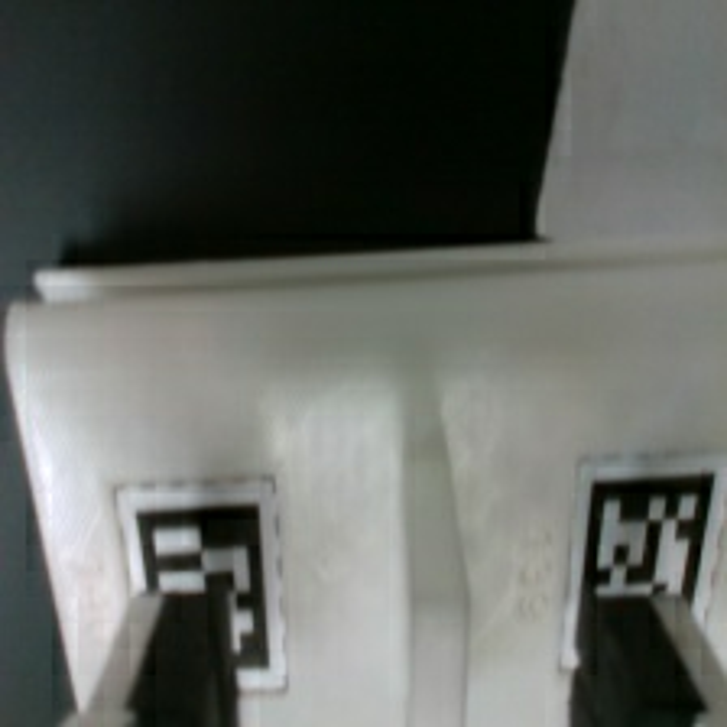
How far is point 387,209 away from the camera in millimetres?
86

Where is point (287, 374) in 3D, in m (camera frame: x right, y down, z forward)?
(-0.012, 0.001, 0.078)

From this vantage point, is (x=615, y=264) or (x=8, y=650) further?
(x=8, y=650)

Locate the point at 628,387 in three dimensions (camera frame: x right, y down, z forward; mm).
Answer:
(40, 3, 79)

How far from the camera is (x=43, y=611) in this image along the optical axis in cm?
10.4

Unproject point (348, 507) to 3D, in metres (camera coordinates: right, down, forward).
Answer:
(-0.003, 0.014, 0.084)

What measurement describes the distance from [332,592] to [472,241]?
4.1cm

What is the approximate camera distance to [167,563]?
0.281 feet

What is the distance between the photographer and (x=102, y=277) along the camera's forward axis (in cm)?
8.2

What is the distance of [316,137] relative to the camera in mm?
83

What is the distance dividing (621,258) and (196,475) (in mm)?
69

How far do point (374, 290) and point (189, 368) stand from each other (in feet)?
0.10

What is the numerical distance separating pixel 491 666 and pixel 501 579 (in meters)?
0.01

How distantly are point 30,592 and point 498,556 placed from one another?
92 millimetres

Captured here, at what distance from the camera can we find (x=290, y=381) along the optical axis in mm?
79

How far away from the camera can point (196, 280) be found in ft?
0.26

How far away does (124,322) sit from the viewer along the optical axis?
0.252ft

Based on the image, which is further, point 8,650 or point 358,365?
point 8,650

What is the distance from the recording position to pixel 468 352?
78 millimetres

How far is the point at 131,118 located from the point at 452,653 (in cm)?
6.6

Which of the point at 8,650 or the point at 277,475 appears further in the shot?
the point at 8,650
